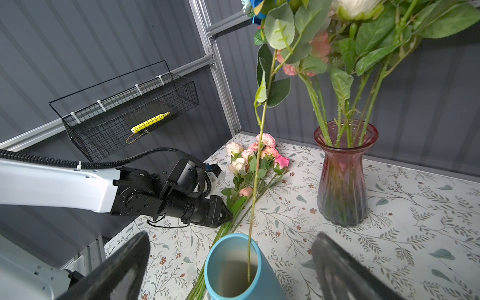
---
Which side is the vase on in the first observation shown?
right
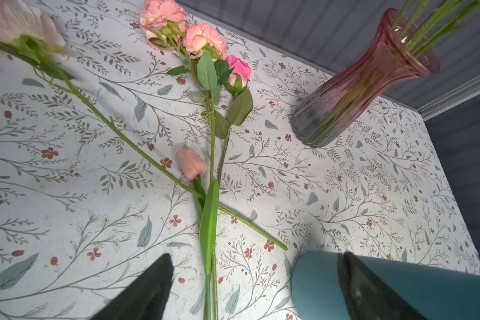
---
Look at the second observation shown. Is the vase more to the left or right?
right
